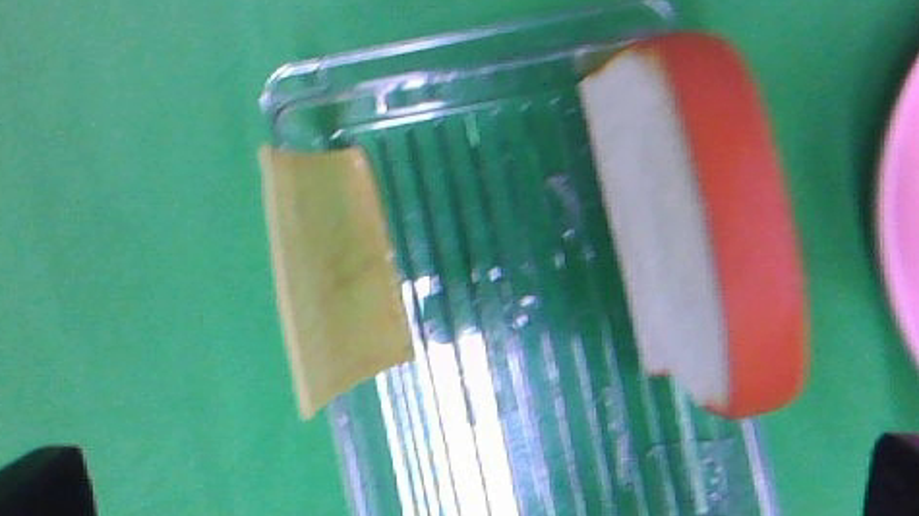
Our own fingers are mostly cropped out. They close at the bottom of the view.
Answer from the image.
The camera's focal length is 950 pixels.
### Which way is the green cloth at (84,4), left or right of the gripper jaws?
left

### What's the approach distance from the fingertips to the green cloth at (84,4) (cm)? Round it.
27

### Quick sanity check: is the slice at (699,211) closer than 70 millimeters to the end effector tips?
No

